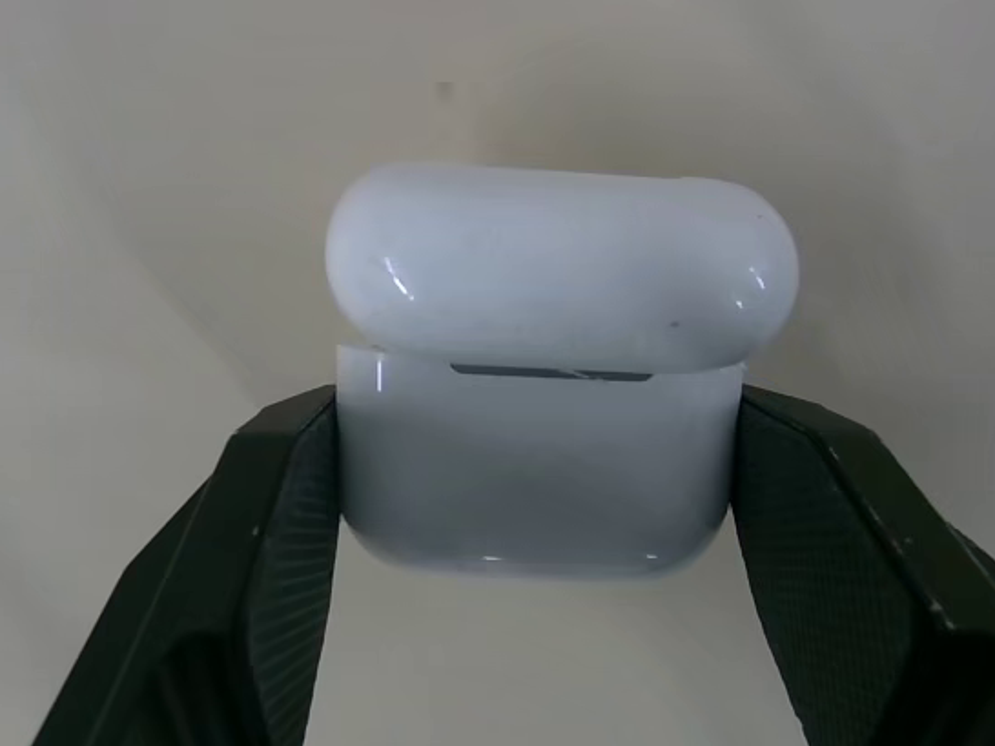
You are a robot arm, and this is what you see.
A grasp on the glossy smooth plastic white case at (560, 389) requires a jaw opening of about 1.9 inches.
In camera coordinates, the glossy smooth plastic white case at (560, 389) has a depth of 3.2 inches.
